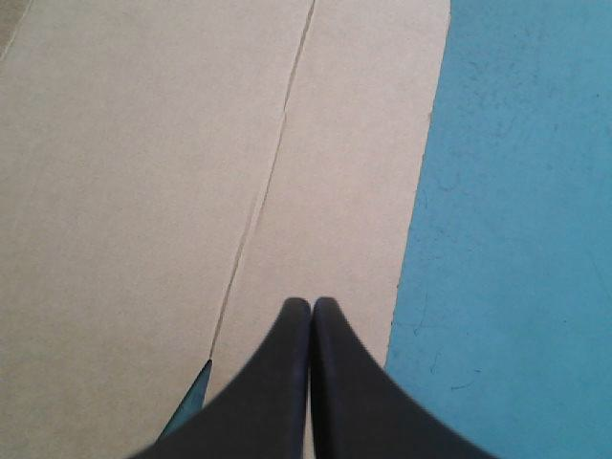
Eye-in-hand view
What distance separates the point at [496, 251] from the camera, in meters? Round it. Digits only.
0.31

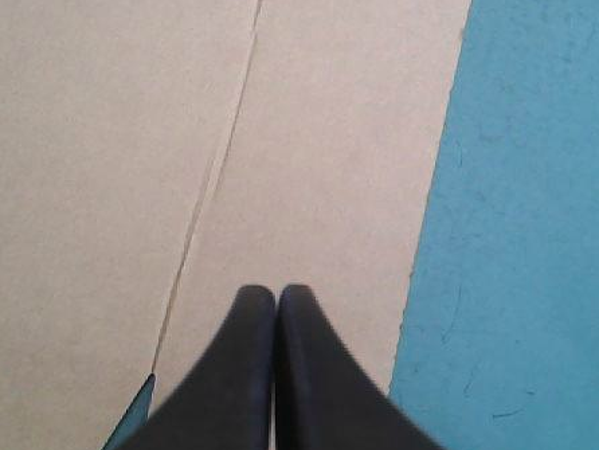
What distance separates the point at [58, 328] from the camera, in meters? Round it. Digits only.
0.25

